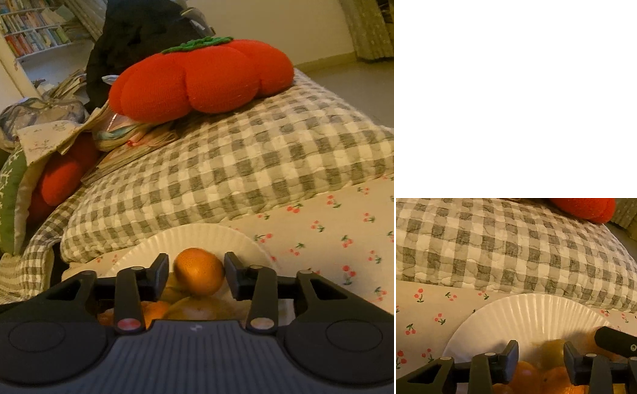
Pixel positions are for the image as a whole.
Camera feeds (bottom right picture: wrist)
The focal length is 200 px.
Say the depth of the grey checked pillow near (481, 243).
(A) 5.2 inches
(B) 9.0 inches
(C) 15.8 inches
(D) 3.0 inches
B
If I'm looking through this camera, how far away is the spot at pixel (612, 340)?
(A) 9.1 inches
(B) 5.7 inches
B
Compute the depth of the white paper plate near (531, 317) in camera coordinates.
(A) 1.6 inches
(B) 4.7 inches
(C) 8.0 inches
(D) 2.8 inches
C
How much farther away does the spot at pixel (606, 282) sit than the spot at pixel (413, 205)?
(A) 8.7 inches
(B) 1.7 inches
(C) 2.9 inches
(D) 5.0 inches
C
Tell me the distance from the viewpoint to the spot at pixel (579, 321).
(A) 8.6 inches
(B) 5.4 inches
A
Tell me the distance from the camera to the spot at pixel (445, 248).
(A) 8.4 inches
(B) 2.6 inches
(C) 4.7 inches
A
What's the depth of the spot at pixel (592, 289) in this frame?
(A) 11.1 inches
(B) 1.4 inches
(C) 2.8 inches
(D) 5.6 inches
A
